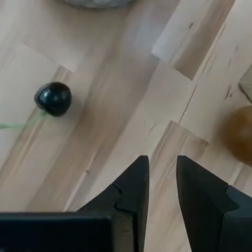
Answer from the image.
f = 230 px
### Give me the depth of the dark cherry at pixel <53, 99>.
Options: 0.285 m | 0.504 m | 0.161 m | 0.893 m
0.161 m

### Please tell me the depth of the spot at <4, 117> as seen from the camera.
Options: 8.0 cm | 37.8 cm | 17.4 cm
17.4 cm

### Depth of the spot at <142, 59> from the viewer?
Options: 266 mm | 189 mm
189 mm

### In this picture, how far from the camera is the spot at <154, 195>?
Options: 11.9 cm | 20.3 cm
20.3 cm

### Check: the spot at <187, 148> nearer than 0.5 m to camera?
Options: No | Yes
Yes

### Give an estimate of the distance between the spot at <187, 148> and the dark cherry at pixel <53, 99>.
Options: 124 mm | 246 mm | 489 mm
124 mm

